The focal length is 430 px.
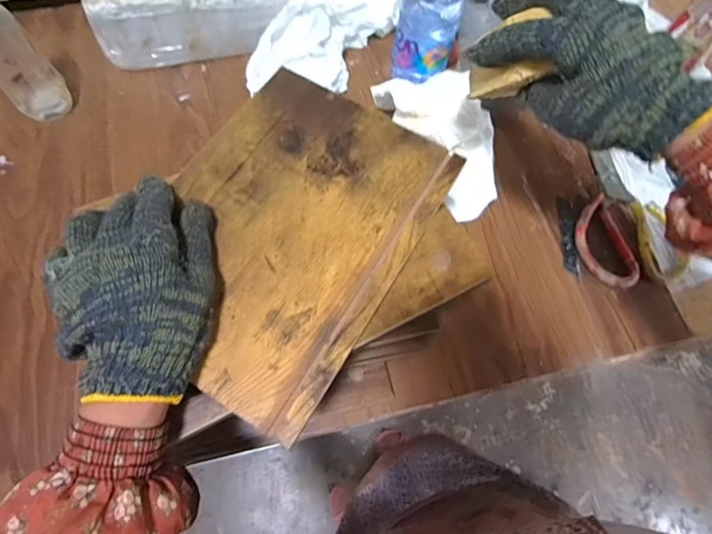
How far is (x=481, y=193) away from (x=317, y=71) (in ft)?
0.876

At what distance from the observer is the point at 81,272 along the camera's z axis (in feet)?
0.768

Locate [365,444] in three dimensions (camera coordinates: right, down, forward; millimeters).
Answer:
(24, 497, 1210)

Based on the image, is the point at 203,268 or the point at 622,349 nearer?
the point at 203,268

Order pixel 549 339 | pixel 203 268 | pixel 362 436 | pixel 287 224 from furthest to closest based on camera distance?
pixel 362 436, pixel 549 339, pixel 287 224, pixel 203 268

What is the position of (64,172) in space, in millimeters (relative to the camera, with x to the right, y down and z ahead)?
(-351, -113, 503)

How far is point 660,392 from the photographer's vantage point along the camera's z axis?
4.421 ft

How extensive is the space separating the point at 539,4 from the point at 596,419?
51.84 inches

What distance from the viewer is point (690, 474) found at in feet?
4.207

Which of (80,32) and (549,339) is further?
(80,32)

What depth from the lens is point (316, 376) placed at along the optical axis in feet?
0.890

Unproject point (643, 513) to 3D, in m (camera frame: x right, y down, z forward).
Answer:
(0.781, 0.673, 1.215)

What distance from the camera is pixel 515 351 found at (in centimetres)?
45.3

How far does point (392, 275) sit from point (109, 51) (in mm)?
497

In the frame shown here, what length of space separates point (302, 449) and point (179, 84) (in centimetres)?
98.3

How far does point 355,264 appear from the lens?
30.2cm

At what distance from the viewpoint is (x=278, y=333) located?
0.916 feet

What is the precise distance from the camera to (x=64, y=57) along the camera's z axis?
56.8 cm

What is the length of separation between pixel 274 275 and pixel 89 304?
0.366 ft

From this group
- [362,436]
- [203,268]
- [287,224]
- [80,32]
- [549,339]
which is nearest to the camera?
[203,268]

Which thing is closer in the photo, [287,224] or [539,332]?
[287,224]

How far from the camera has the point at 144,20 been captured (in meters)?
0.510

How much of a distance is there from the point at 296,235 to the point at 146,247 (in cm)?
10.3
